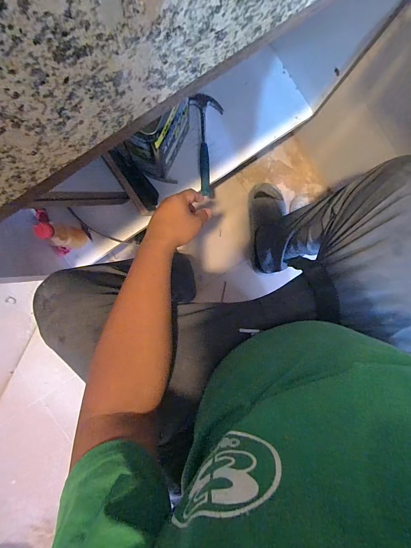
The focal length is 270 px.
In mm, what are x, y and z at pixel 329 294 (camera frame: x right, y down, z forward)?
(184, 31, 406)

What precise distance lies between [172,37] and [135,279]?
0.866ft

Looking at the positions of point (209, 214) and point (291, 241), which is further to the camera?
point (291, 241)

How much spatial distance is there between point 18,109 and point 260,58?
2.506 ft

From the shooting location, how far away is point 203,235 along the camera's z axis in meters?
0.864

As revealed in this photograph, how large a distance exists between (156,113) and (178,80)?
0.087 meters

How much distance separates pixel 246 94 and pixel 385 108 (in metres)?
0.329

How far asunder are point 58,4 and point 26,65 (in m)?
0.031

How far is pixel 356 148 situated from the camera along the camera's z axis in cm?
71.5

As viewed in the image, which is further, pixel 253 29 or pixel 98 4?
pixel 253 29

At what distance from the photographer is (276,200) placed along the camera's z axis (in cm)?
81.2

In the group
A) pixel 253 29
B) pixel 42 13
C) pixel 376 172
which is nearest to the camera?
pixel 42 13

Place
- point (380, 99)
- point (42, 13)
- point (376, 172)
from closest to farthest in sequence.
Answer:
1. point (42, 13)
2. point (376, 172)
3. point (380, 99)

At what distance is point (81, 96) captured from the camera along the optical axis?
16.5 centimetres

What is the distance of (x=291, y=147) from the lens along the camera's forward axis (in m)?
0.869

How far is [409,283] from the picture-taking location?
1.280 ft

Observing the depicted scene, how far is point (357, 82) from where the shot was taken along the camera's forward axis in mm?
589

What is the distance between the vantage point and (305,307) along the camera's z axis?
41.1cm

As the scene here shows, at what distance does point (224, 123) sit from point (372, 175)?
0.401 meters

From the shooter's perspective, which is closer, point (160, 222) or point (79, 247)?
point (160, 222)

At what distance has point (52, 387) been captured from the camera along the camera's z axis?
921 mm

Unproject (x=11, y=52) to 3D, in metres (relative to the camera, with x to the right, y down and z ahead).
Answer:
(-0.086, -0.098, 0.120)

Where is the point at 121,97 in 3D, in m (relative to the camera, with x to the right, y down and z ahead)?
(-0.058, -0.122, 0.187)
